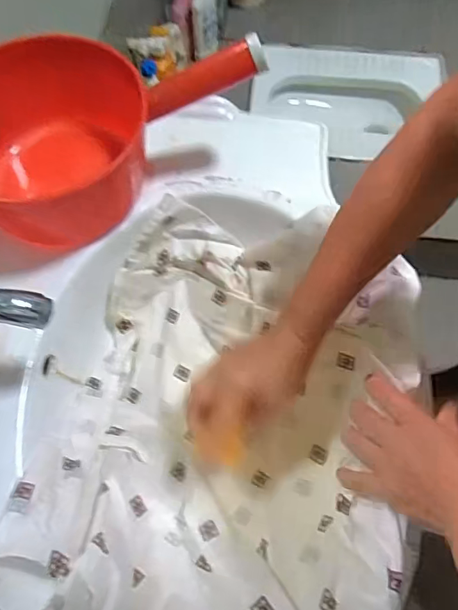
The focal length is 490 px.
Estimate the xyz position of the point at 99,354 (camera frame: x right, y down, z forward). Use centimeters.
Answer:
(-14.7, 5.6, 55.4)

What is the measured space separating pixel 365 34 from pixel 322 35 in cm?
17.2

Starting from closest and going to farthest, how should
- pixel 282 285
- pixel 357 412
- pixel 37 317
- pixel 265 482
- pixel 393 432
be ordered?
pixel 37 317 → pixel 393 432 → pixel 357 412 → pixel 265 482 → pixel 282 285

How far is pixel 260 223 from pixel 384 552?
32.1cm

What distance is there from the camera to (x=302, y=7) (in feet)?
5.045

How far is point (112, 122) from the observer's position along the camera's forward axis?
511 mm

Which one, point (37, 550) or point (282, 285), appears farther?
point (282, 285)

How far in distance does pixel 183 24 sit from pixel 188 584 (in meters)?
1.218

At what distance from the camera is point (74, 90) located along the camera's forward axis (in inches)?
18.91

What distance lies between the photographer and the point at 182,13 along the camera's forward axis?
1.175 metres

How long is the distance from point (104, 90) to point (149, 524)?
0.432 metres

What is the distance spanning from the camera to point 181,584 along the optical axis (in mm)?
425

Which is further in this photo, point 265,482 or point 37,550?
point 265,482

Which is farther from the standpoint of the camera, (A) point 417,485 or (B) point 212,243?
(B) point 212,243

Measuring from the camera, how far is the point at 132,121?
51.5 cm

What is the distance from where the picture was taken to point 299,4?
1.528 m

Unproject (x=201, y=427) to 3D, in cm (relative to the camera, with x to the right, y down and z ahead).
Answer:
(-2.6, 11.1, 45.2)

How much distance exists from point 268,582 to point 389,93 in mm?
1299

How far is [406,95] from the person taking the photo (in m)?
1.339

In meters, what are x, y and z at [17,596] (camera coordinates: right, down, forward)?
(-0.158, 0.216, 0.372)

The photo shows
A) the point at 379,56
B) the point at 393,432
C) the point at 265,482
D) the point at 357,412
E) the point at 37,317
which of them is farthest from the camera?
the point at 379,56

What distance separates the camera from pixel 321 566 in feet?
1.316

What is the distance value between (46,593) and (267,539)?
18.4 centimetres
